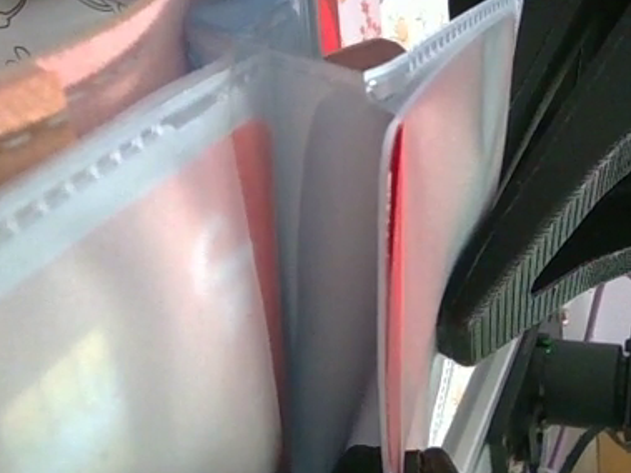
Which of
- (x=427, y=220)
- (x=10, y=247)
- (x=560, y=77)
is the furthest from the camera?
(x=560, y=77)

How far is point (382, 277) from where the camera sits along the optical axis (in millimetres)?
86

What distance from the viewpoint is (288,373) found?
0.326ft

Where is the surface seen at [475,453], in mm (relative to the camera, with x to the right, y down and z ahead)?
(94, 126, 414)

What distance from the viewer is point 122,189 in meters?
0.077

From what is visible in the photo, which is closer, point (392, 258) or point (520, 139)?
point (392, 258)

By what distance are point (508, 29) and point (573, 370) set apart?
435 mm

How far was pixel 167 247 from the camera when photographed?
8.1cm

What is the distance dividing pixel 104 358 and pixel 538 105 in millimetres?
76

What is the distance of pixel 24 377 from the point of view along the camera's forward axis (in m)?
0.075

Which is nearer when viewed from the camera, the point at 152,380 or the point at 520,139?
the point at 152,380

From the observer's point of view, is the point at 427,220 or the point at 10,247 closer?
the point at 10,247

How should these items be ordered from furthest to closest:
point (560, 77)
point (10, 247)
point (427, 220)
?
point (560, 77) > point (427, 220) > point (10, 247)

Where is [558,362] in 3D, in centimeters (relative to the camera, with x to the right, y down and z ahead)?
(17.1, 8.8, 49.3)

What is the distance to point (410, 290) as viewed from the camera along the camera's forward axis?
94 mm

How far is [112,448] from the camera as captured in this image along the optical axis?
0.083m

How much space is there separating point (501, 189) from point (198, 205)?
0.050 m

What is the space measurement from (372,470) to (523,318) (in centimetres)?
4.6

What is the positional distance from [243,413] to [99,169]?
37 mm

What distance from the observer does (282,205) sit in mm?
89

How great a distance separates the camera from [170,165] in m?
0.079

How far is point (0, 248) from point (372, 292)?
0.042m

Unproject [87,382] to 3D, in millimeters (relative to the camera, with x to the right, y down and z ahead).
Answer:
(-24, 15, 79)
